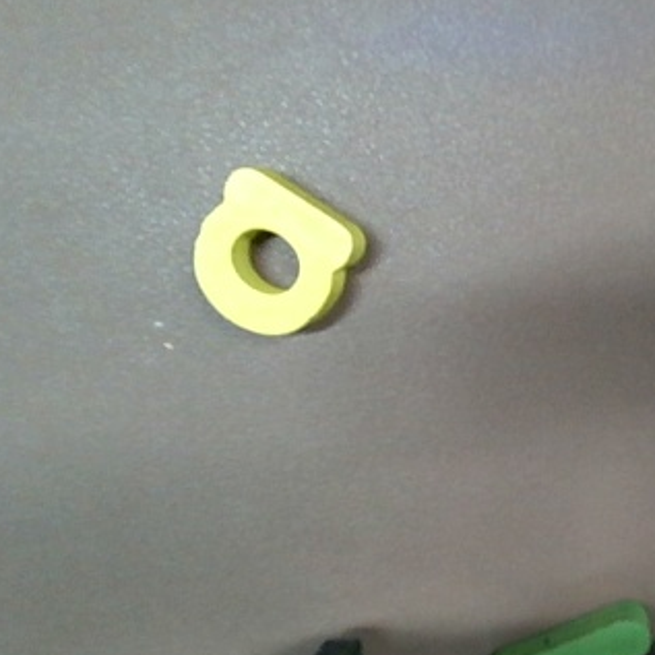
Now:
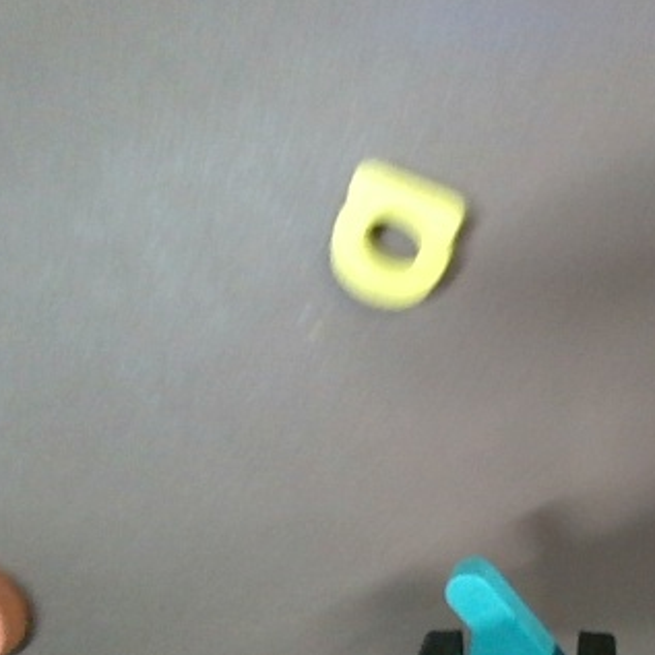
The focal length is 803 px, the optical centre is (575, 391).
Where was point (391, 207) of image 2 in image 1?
[270, 221]
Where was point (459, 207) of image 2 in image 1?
[354, 234]
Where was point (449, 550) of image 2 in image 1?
[285, 630]
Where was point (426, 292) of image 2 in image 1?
[304, 321]
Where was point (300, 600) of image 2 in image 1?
[101, 653]
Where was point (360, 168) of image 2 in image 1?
[254, 162]
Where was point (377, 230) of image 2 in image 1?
[255, 243]
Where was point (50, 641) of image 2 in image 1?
out of view
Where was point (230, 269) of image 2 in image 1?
[81, 252]
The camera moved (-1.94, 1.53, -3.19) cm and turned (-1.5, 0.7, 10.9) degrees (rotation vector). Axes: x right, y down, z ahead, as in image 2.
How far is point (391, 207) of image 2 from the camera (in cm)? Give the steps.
In image 1: (270, 221)
Lens distortion: small
With the camera's turn undone = (270, 221) rotated by (1.5, -0.7, -10.9) degrees = (228, 261)
Disparity in x = 228 - 391 = -163 px
Pixels from centre = 228 - 575 = -347 px
Depth = (focal length * move right - pixels from centre * move ahead) / disparity = (803 * (-1.94) - (-347) * (-3.19)) / (-163) = (-1557.82 - 1106.93) / (-163) = -2664.75 / (-163) = 16.3 cm
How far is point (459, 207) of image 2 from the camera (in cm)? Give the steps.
In image 1: (354, 234)
Lens distortion: small
With the camera's turn undone = (354, 234) rotated by (1.5, -0.7, -10.9) degrees = (314, 258)
Disparity in x = 314 - 459 = -145 px
Pixels from centre = 314 - 575 = -261 px
Depth = (focal length * move right - pixels from centre * move ahead) / disparity = (803 * (-1.94) - (-261) * (-3.19)) / (-145) = (-1557.82 - 832.59) / (-145) = -2390.41 / (-145) = 16.5 cm
